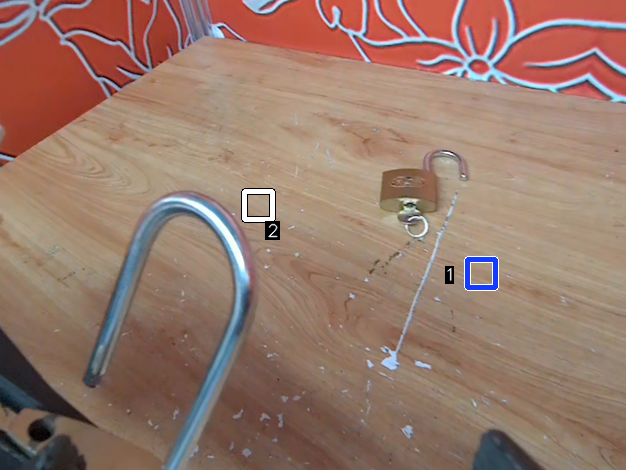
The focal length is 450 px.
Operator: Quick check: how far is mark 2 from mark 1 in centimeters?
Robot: 21.1 cm
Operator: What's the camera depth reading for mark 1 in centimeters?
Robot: 36.0 cm
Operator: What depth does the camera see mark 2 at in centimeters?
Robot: 44.9 cm
